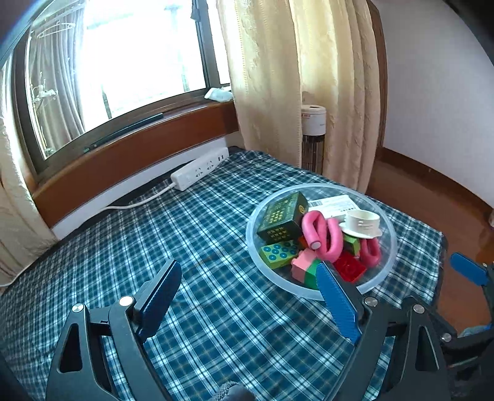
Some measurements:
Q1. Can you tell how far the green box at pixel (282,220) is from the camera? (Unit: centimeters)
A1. About 25.0 centimeters

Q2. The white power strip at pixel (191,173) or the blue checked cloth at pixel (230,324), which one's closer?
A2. The blue checked cloth

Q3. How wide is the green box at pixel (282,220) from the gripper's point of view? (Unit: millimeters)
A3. About 80 millimeters

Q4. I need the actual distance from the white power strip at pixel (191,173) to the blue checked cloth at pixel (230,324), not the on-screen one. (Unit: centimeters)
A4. About 36.4 centimeters

